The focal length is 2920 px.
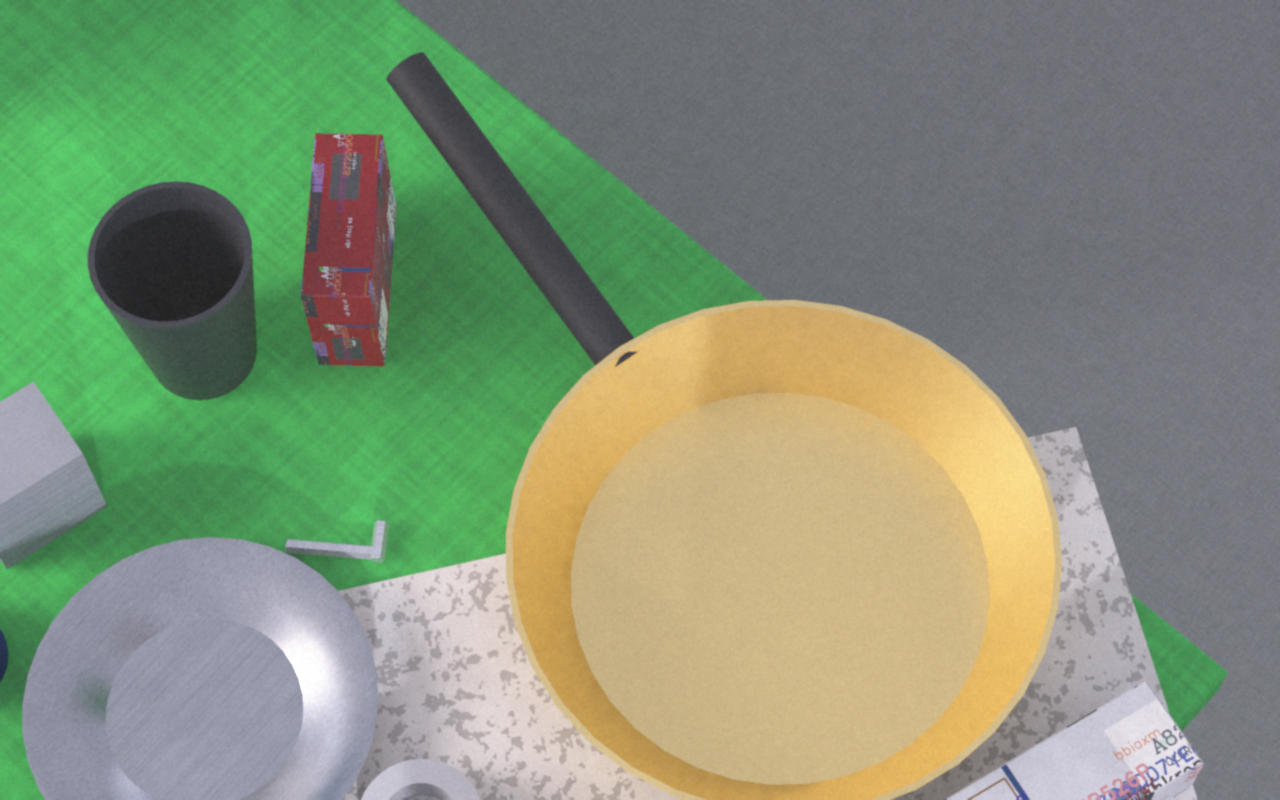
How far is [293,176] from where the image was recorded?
54.66 inches

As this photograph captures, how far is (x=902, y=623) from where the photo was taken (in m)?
1.286

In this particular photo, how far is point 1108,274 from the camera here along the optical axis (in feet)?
6.688

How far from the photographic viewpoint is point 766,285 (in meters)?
2.038

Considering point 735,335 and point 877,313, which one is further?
point 877,313

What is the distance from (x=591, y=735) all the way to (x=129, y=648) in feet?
0.707

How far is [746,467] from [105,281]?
0.973 feet

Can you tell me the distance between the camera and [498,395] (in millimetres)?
1340

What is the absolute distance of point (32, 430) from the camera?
49.94 inches

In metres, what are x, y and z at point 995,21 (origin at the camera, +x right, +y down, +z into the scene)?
(0.259, -0.276, 2.125)

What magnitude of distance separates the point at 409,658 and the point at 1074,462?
313 mm

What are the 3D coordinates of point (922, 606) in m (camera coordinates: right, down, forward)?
(0.125, 0.091, 1.289)

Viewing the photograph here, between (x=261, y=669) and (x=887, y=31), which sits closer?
(x=261, y=669)

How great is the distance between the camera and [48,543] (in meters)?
1.312

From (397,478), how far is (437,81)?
18.1 cm

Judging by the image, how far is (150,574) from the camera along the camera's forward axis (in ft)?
4.228

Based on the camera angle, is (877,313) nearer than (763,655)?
No
